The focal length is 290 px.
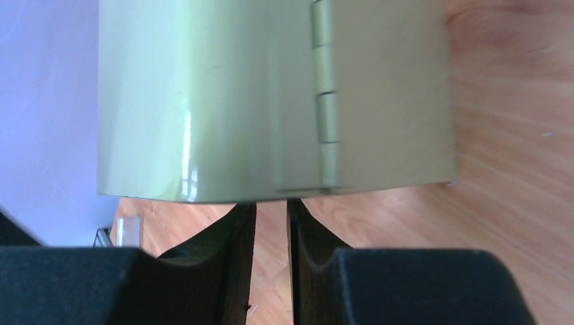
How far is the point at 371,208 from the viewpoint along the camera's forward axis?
24.3cm

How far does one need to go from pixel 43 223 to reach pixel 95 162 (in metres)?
0.16

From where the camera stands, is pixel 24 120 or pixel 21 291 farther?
pixel 24 120

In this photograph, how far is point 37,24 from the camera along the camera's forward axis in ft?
1.34

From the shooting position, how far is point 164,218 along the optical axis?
46.6cm

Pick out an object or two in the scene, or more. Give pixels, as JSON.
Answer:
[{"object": "green hinged box", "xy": [270, 101]}]

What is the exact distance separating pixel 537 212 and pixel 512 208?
0.01 m

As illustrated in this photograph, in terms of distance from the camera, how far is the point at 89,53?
46.5 centimetres

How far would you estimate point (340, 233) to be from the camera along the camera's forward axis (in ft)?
0.86

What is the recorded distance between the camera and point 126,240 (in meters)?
0.50

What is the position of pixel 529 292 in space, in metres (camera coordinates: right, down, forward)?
(0.150, 0.081, 0.177)

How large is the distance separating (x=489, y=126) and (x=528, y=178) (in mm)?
39

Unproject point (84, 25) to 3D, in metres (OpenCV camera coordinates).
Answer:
(-0.307, -0.209, 0.443)

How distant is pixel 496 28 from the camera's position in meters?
0.19

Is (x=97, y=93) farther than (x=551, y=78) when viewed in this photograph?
Yes

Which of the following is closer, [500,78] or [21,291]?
[21,291]

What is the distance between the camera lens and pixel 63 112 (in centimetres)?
48.7

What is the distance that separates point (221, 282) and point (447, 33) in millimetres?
229
